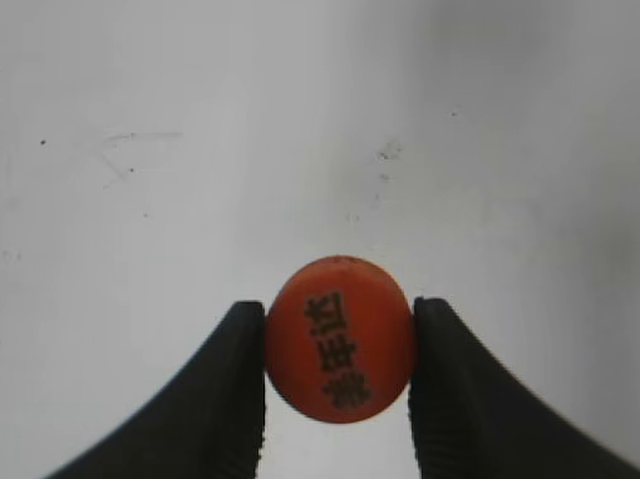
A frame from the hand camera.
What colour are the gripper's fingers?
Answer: The gripper's fingers are black.
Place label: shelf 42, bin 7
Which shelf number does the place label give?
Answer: Shelf 42
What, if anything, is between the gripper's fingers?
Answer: A round object with dark characters on its face is between the gripper's fingers.
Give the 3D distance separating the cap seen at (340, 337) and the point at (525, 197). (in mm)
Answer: 123 mm
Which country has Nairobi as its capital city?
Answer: Kenya
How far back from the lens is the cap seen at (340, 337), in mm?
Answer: 114 mm
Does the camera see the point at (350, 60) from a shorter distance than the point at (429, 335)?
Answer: nope
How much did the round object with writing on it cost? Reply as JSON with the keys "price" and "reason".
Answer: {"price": null, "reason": "The photo doesn't show what it cost, so I can't tell."}
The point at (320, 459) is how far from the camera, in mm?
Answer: 228 mm
